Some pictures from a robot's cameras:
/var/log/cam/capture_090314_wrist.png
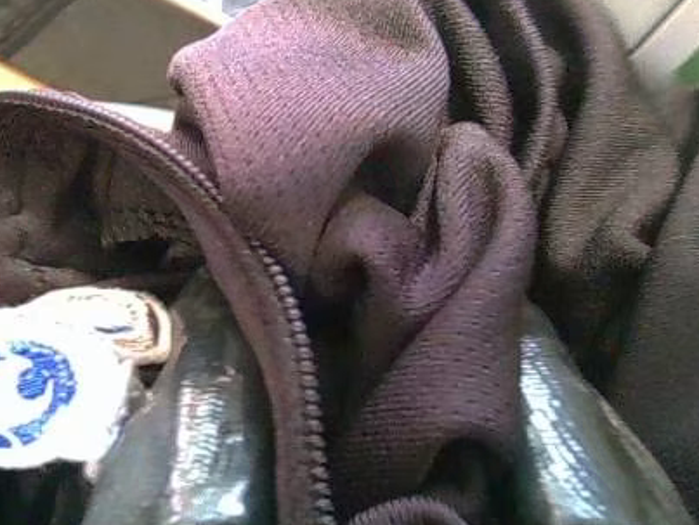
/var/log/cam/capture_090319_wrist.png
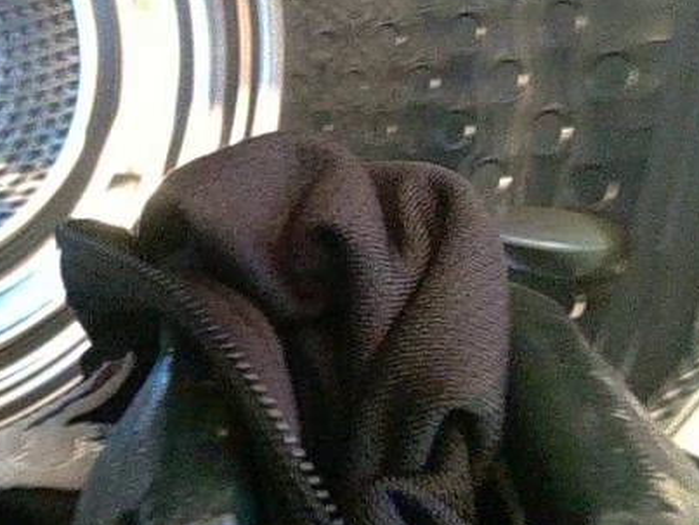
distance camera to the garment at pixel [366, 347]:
69 mm
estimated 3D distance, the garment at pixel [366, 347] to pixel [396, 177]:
23 mm
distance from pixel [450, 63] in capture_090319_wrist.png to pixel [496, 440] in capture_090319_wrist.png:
426 mm
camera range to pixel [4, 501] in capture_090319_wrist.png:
90 mm
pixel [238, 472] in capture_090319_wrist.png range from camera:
61 mm
